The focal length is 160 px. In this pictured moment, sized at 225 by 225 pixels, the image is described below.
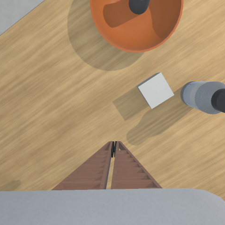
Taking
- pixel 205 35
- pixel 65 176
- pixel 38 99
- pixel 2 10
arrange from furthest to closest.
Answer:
pixel 2 10, pixel 65 176, pixel 38 99, pixel 205 35

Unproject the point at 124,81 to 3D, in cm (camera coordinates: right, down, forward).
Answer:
(2.2, -5.8, 30.1)

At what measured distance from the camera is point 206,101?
212 mm

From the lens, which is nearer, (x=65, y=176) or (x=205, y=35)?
(x=205, y=35)

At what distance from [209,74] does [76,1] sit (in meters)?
0.264

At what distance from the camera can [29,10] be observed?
109.4cm

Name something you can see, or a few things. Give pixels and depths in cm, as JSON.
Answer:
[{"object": "bottle", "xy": [210, 97], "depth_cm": 20.6}, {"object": "block", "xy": [155, 90], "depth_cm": 25.8}, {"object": "bowl", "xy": [135, 26], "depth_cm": 27.7}]

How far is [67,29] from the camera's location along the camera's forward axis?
291 millimetres

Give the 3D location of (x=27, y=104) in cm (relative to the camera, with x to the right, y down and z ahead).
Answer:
(-15.9, -1.6, 32.3)

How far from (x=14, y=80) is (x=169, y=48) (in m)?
0.288

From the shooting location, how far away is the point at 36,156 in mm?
343

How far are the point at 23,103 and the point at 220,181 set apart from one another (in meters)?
0.425

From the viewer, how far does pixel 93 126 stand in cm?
32.2

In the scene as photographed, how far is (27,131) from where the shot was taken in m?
0.334

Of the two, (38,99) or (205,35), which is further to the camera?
(38,99)

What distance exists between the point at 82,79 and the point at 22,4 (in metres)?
1.127

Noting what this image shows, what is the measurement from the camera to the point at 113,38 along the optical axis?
0.268 m

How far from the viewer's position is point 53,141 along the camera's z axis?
334 millimetres
